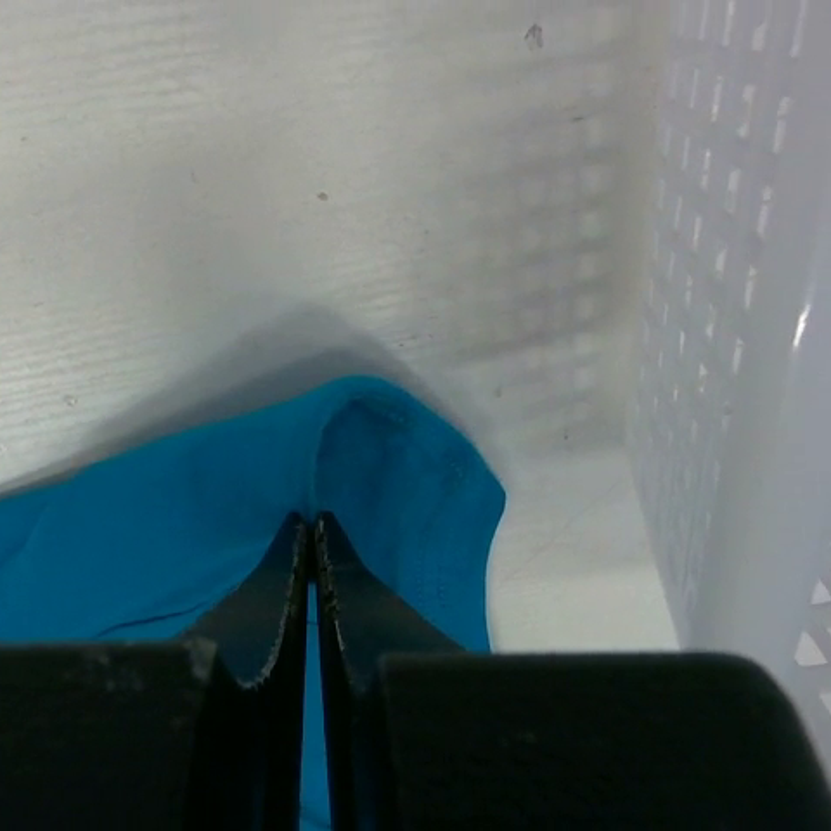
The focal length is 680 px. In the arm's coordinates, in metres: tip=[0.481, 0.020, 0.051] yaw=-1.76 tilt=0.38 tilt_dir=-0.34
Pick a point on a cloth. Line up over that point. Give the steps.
Cloth: at (151, 520)
Where the gripper would land: (309, 453)
Gap right in the image ≈ -0.043 m
Gap up in the image ≈ -0.024 m
Image right, in the arm's axes = (cos(yaw), sin(yaw)) = (cos(-1.76), sin(-1.76)) = (-0.188, -0.982)
Image up, in the arm's axes = (-sin(yaw), cos(yaw)) = (0.982, -0.188)
Move = gap right · image right + gap up · image up = -0.043 · (-0.188, -0.982) + (-0.024) · (0.982, -0.188) = (-0.015, 0.047) m
Target = tip + move = (0.481, 0.020) + (-0.015, 0.047) = (0.466, 0.067) m
Distance to move = √((-0.015)² + 0.047²) = 0.049 m
Lined up already (within 0.02 m)? 0.049 ≥ 0.02, so no
